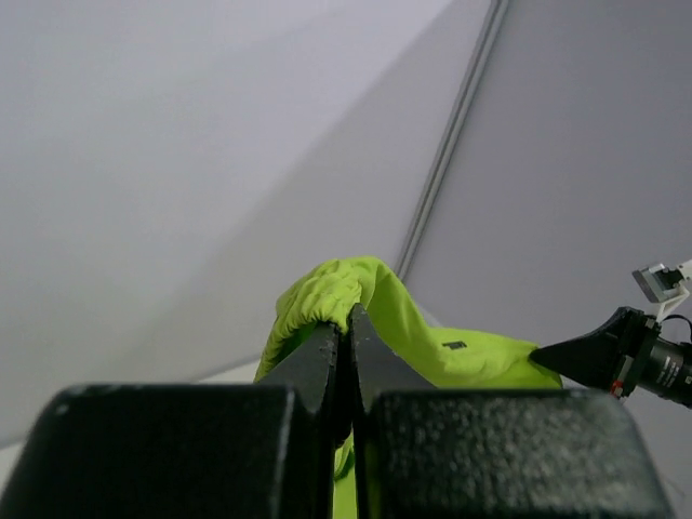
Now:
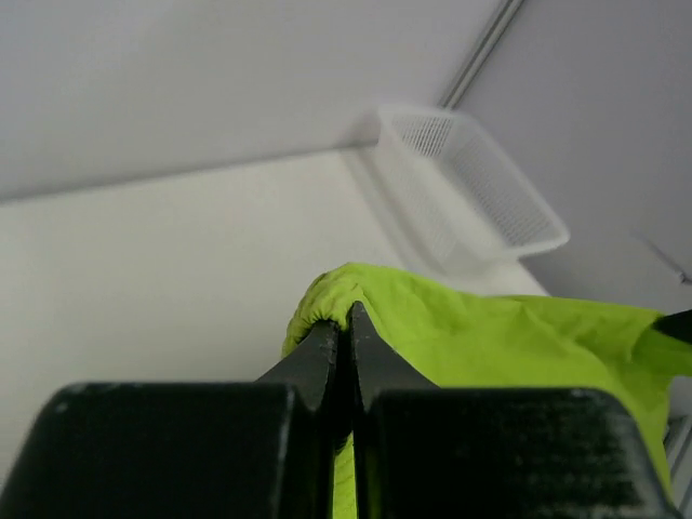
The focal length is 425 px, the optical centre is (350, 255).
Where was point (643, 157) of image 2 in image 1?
[538, 322]
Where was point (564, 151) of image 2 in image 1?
[484, 323]
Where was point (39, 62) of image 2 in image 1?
[92, 337]
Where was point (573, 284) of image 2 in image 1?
hidden
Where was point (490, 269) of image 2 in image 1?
hidden
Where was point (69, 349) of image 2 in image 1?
out of view
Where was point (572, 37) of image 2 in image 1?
[465, 244]
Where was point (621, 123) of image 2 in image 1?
[515, 299]
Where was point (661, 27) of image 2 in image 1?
[517, 236]
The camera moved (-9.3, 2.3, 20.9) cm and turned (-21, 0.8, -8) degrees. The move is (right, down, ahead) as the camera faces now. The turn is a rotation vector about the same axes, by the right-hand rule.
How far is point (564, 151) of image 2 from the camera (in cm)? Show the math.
Match in image 1: (484, 323)
Lens distortion: small
With the camera's turn undone = (484, 323) rotated by (21, -0.8, 8) degrees = (478, 184)
Shift in x = 478 - 564 = -86 px
Pixels from centre = 478 - 350 = 128 px
Depth = (focal length * move right - pixels from centre * move ahead) / shift = (425 * (-9.3) - 128 * 20.9) / (-86) = (-3952.5 - 2675.2) / (-86) = -6627.7 / (-86) = 77.1 cm
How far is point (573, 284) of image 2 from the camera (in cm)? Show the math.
Match in image 1: hidden, so can't triangulate
Estimated depth: about 80.8 cm
